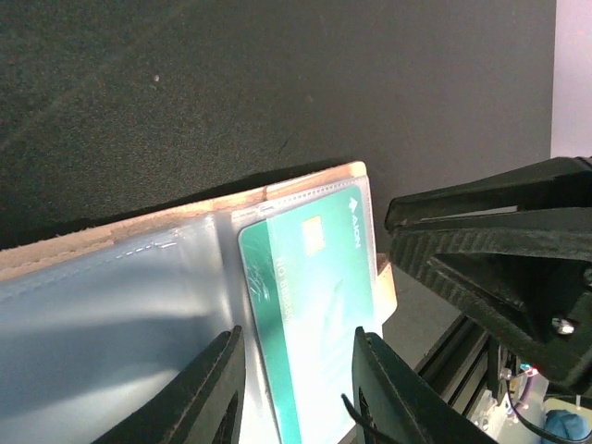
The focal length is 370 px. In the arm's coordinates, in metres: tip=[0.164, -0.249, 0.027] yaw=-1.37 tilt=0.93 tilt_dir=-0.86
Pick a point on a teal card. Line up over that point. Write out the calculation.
Teal card: at (305, 254)
Where the gripper would land: (264, 338)
Offset right in the picture ≈ 0.015 m
Offset up in the picture ≈ 0.023 m
Picture right, in the arm's axes = (cos(yaw), sin(yaw)) = (cos(-1.37), sin(-1.37)) = (0.199, -0.980)
Picture up, in the arm's axes = (-sin(yaw), cos(yaw)) = (0.980, 0.199)
Move = offset right · picture right + offset up · picture up = 0.015 · (0.199, -0.980) + 0.023 · (0.980, 0.199) = (0.026, -0.010) m
New position = tip + move = (0.164, -0.249) + (0.026, -0.010) = (0.190, -0.259) m
Length of the move = √(0.026² + (-0.010)²) = 0.028 m
Lined up already (within 0.02 m)? 0.028 ≥ 0.02, so no
